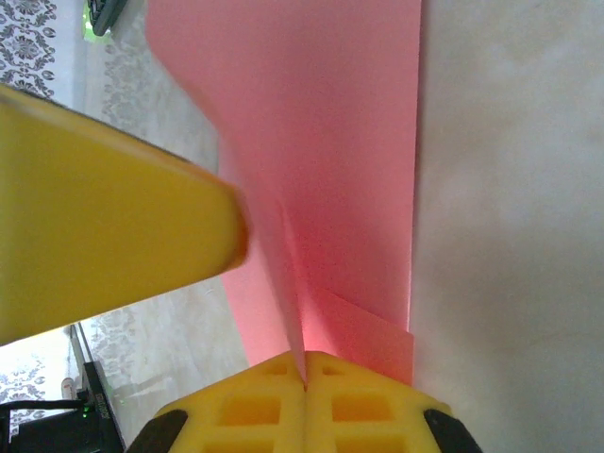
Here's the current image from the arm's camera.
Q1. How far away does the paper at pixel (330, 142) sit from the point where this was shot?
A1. roughly 9.8 centimetres

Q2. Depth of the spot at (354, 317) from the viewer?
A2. roughly 9.1 centimetres

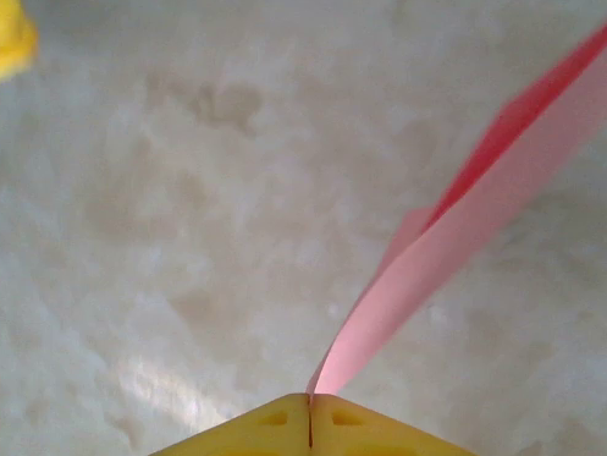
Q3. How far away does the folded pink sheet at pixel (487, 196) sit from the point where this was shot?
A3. roughly 24.0 centimetres

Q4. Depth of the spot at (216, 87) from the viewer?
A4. roughly 27.7 centimetres

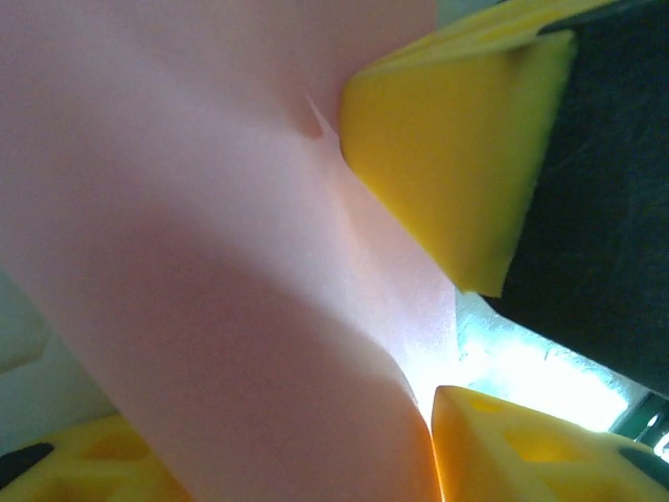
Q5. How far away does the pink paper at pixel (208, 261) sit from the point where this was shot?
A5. roughly 7.2 centimetres

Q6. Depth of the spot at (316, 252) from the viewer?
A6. roughly 9.0 centimetres

